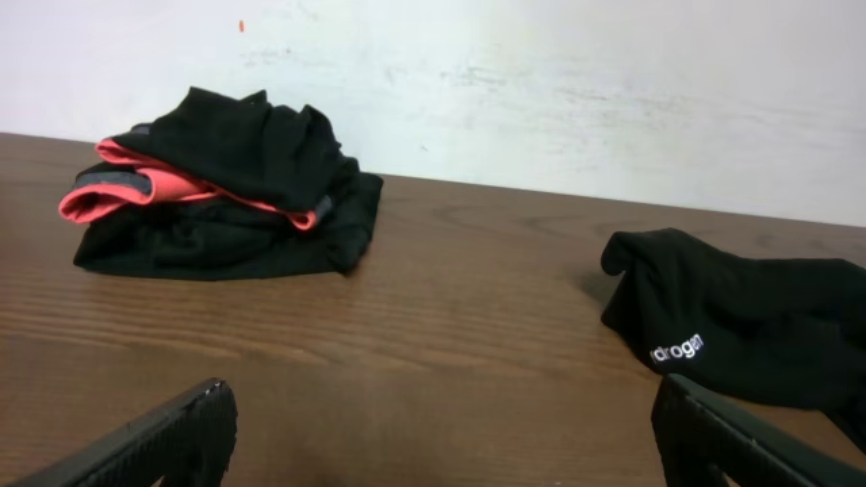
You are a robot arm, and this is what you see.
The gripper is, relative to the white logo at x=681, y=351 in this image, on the left.
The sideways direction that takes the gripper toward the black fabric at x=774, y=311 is right.
